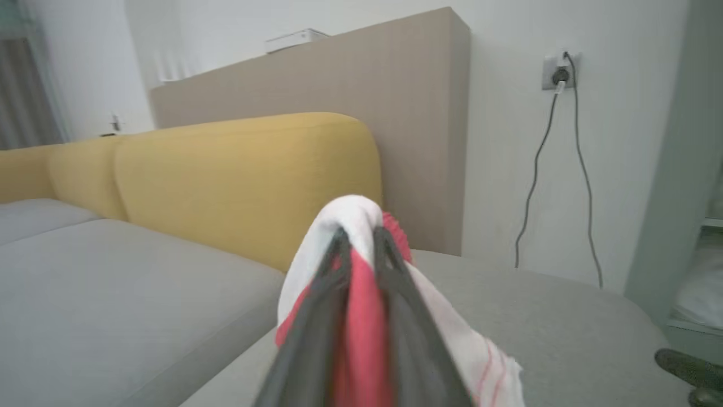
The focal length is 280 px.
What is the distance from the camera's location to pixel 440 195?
2.530ft

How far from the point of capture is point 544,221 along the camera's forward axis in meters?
0.894

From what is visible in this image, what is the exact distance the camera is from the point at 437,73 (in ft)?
2.233

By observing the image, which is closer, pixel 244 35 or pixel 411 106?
pixel 411 106

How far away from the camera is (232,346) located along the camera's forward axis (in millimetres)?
478

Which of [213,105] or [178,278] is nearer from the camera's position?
[178,278]

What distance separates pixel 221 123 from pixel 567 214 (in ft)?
3.653

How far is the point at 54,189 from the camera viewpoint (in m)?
1.734

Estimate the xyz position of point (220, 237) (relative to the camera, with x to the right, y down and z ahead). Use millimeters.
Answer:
(-419, 65, 811)

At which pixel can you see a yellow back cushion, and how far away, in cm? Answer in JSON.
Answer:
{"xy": [243, 170], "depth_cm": 67.8}

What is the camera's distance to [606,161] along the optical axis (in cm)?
76.8

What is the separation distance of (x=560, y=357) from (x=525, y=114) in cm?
75.0

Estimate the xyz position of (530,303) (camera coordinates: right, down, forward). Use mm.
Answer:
(261, 137, 420)

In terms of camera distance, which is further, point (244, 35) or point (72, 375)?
point (244, 35)

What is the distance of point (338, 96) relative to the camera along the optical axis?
2.746 feet

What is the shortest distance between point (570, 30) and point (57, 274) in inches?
57.37

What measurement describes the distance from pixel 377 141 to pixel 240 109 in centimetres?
62.1

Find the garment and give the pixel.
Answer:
(362, 316)

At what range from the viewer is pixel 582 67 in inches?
28.75
